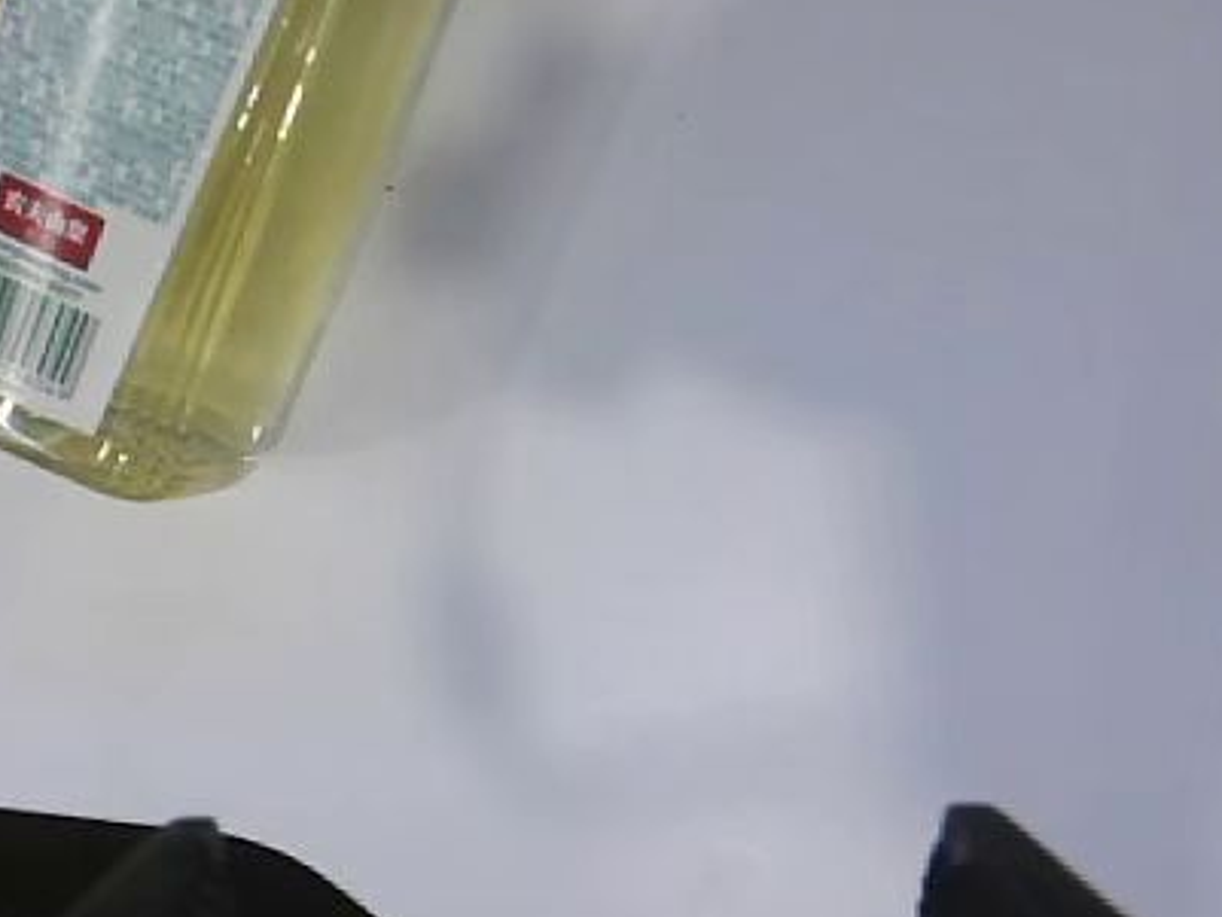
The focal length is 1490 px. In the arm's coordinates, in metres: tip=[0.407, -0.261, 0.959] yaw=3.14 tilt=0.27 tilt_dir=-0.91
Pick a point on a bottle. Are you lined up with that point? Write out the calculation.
Bottle: at (199, 47)
Spot straight below the gripper: (702, 482)
Gap right in the image ~ -0.073 m
Gap up in the image ~ 0.075 m
Image right, in the arm's axes = (cos(yaw), sin(yaw)) = (cos(3.14), sin(3.14)) = (-1.000, 0.002)
Image up, in the arm's axes = (-sin(yaw), cos(yaw)) = (-0.002, -1.000)
Move = gap right * image right + gap up * image up = -0.073 * (-1.000, 0.002) + 0.075 * (-0.002, -1.000) = (0.073, -0.075) m
New position = tip + move = (0.407, -0.261) + (0.073, -0.075) = (0.480, -0.336) m
Length of the move = sqrt(0.073**2 + (-0.075)**2) = 0.105 m
Lined up (within 0.02 m)? 0.105 >= 0.02, so no
